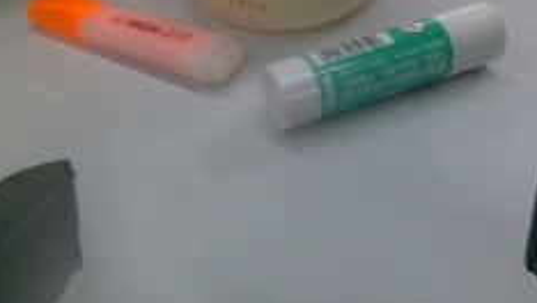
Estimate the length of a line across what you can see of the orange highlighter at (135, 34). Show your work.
Physical span: about 2.2 cm
Edge pixels: (127, 61), (142, 15)
Span in pixels = sqrt((142 - 127)^2 + (61 - 15)^2) = 48 px
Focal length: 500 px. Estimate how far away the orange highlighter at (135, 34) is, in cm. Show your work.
Distance from the camera = focal length * physical span / span in pixels = 500 * 2.2 / 48 = 22.9 cm
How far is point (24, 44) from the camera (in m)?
0.25
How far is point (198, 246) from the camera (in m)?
0.16
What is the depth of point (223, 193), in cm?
17.4
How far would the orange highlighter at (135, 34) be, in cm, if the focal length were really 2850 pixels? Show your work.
Distance from the camera = focal length * physical span / span in pixels = 2850 * 2.2 / 48 = 130.6 cm
